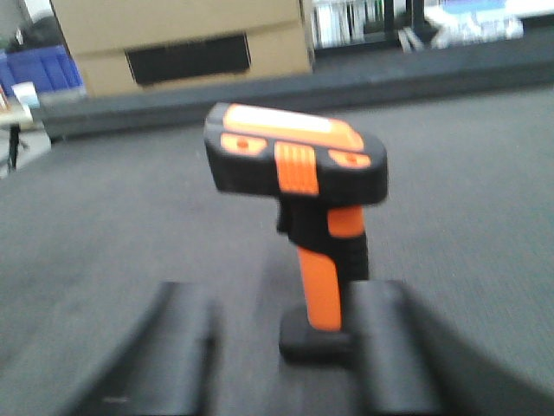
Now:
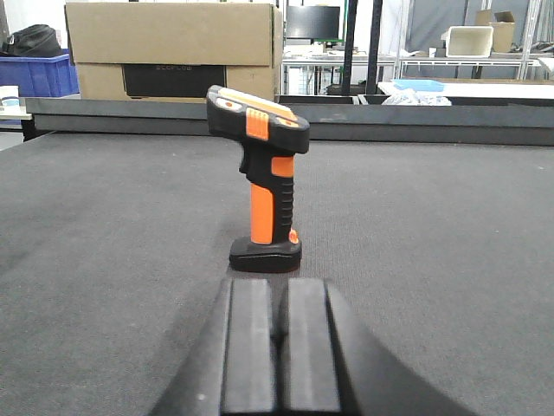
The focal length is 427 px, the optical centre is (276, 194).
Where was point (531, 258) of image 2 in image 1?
out of view
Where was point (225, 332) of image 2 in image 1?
out of view
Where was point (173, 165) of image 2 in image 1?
[198, 170]
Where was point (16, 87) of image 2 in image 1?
[31, 83]
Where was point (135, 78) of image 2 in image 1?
[143, 62]
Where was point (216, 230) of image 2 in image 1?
[258, 283]
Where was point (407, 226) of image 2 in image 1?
[534, 246]
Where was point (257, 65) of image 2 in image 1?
[284, 22]
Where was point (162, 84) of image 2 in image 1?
[174, 65]
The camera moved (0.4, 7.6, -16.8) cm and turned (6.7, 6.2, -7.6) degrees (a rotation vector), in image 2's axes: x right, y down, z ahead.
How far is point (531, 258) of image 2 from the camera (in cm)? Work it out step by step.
In image 1: out of view, so can't triangulate
Estimated depth ≈ 48.0 cm
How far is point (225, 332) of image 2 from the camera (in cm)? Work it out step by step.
In image 1: out of view, so can't triangulate
Estimated depth ≈ 8.9 cm
